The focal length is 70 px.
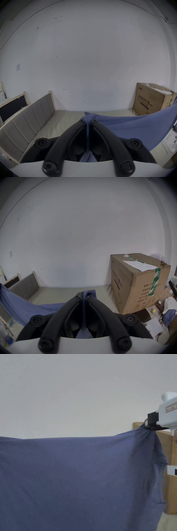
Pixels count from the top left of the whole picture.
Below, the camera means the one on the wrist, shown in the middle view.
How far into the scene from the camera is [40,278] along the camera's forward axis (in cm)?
115.4

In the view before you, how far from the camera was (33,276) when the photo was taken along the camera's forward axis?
1.068 metres

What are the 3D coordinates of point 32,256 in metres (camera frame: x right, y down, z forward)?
(-1.156, -0.181, 1.009)

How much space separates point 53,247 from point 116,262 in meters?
0.951

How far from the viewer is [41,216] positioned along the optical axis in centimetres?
74.8

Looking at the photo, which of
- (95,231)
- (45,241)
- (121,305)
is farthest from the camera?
(45,241)

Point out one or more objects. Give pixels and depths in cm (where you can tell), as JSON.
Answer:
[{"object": "shirt", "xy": [20, 306]}, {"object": "large cardboard box", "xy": [137, 284], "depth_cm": 36.4}]

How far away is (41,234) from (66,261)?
680 mm

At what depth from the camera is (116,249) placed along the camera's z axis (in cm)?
89.0

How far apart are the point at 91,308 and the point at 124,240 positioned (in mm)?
1009

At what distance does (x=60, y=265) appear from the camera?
3.366ft

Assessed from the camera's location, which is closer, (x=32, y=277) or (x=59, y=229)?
(x=59, y=229)

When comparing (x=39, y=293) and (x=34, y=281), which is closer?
(x=39, y=293)

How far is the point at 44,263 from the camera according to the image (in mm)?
1036

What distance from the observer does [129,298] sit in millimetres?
409

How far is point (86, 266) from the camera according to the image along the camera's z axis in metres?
1.004

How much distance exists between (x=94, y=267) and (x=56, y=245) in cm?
69.6

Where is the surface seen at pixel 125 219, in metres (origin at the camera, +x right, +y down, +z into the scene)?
(0.558, -0.675, 0.716)
